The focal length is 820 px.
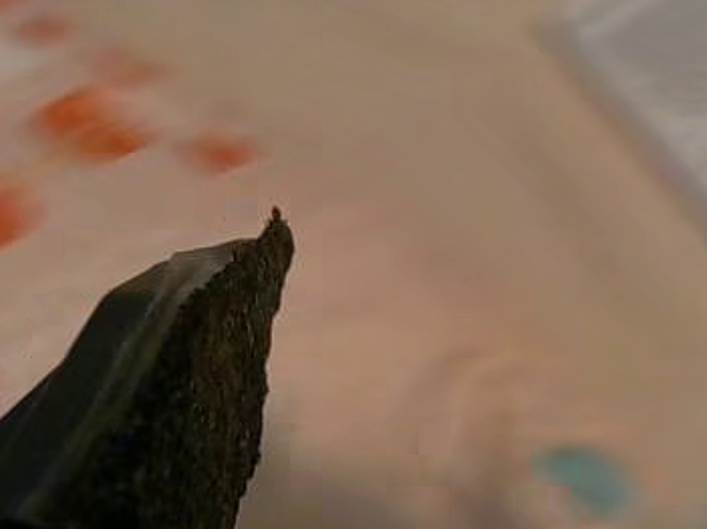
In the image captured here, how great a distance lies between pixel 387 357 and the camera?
260mm

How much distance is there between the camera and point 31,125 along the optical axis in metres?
0.290

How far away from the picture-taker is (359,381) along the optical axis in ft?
0.836

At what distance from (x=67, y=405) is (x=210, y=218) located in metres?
0.204

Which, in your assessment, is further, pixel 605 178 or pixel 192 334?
pixel 605 178

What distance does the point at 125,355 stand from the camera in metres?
0.074

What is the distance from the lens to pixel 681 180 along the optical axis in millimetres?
348

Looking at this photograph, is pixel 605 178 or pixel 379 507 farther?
pixel 605 178

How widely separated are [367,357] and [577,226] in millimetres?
147

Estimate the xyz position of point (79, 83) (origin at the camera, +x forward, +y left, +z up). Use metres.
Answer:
(0.312, 0.103, 0.069)

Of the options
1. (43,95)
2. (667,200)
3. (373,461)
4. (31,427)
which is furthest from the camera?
(667,200)

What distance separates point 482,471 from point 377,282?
0.232 ft

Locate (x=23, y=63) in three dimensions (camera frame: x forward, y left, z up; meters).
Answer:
(0.313, 0.124, 0.076)

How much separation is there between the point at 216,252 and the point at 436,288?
0.628ft

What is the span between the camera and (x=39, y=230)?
10.26 inches

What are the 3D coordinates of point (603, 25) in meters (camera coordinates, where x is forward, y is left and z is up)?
(0.383, -0.125, 0.120)

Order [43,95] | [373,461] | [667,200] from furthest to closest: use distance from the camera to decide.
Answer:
[667,200]
[43,95]
[373,461]

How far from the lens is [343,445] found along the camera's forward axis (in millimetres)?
250

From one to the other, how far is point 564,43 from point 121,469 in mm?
368

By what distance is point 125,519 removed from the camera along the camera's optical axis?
0.067 meters

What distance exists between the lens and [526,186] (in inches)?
14.67

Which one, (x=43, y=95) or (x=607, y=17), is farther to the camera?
(x=607, y=17)
